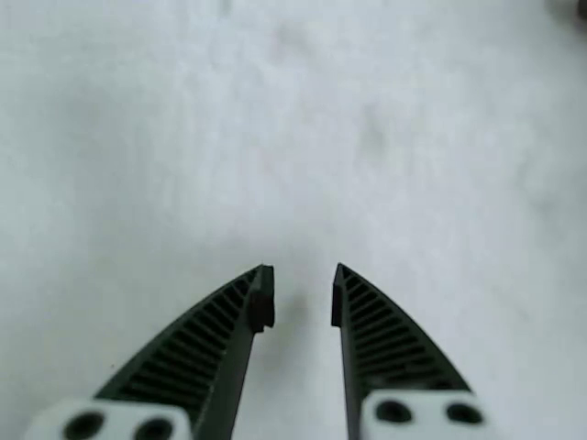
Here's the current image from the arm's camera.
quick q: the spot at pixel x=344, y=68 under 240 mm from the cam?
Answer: yes
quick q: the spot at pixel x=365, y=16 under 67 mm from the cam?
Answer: no
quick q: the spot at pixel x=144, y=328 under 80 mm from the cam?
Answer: no
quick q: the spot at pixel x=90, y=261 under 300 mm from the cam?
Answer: yes
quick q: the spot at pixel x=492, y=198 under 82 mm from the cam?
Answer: no
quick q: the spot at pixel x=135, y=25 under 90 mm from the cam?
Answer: no
